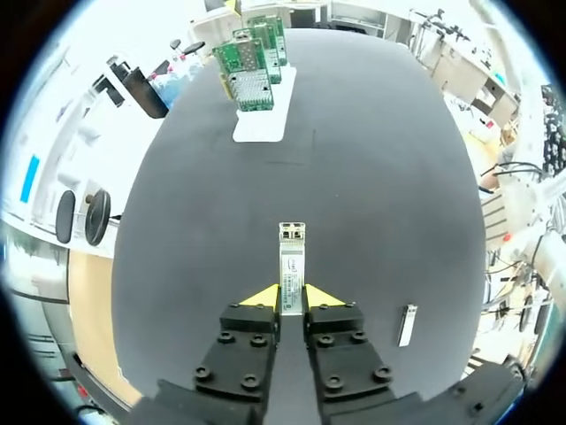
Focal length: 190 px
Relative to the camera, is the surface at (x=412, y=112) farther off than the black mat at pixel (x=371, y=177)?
Yep
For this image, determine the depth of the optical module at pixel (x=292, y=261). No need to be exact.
I'd say 103 mm.
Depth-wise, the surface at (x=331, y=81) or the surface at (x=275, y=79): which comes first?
The surface at (x=275, y=79).
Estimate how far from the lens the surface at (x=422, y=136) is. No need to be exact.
The depth is 253 mm.
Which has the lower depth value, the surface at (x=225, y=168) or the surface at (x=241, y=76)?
Closer: the surface at (x=241, y=76)
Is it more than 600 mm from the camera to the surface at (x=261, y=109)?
Nope
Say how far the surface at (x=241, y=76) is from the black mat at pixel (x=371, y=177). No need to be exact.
Somewhere around 220 mm.
